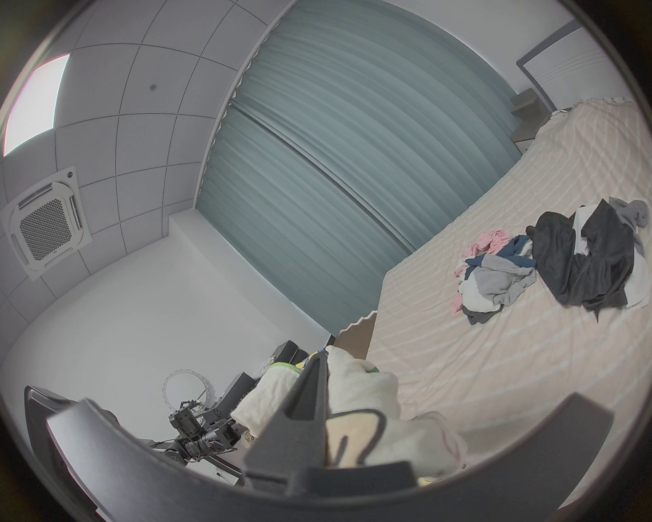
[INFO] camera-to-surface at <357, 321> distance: 2.15 m
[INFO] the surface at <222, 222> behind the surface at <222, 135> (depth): 0.57 m
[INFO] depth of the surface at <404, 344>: 0.69 m
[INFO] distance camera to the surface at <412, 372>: 0.54 m
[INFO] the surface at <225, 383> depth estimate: 1.55 m
